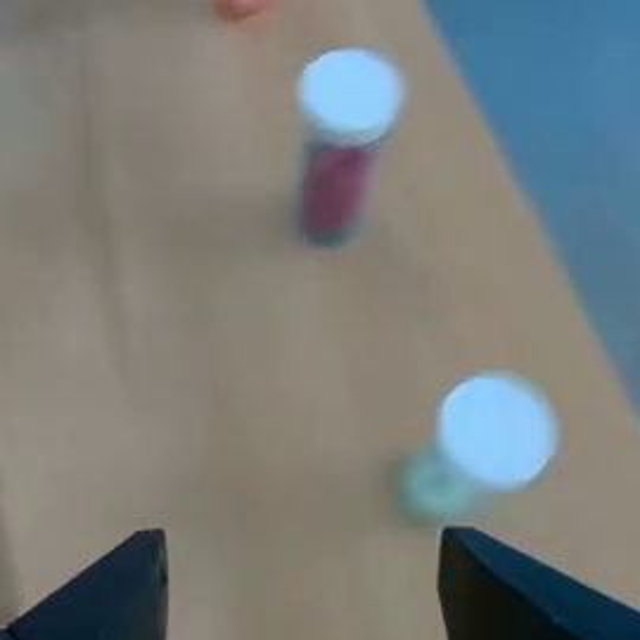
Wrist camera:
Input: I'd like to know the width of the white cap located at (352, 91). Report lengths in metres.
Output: 0.027 meters
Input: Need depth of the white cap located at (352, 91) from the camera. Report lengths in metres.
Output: 0.203 meters
